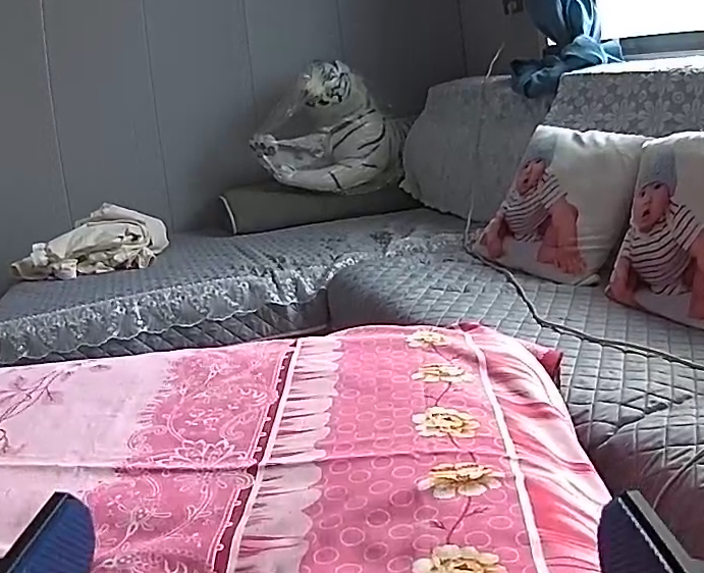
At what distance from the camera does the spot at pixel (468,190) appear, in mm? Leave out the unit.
2032
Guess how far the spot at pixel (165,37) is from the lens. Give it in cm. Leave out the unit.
224.7
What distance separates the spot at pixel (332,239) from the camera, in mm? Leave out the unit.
1937
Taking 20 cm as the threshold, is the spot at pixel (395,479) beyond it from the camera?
Yes.
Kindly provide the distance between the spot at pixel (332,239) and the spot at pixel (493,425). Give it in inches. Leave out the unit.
59.0
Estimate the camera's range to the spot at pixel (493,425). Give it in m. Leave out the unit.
0.469
